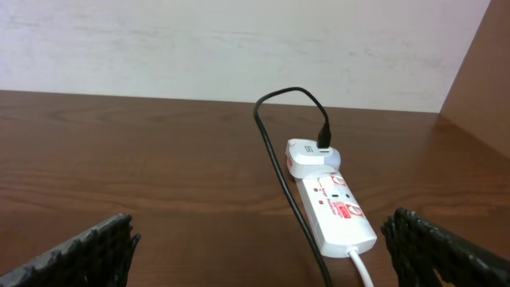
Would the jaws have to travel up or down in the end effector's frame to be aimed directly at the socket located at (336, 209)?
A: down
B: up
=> A: down
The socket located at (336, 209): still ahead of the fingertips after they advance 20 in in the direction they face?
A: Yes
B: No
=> B: No
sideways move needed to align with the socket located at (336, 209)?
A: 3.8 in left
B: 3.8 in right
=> B: 3.8 in right
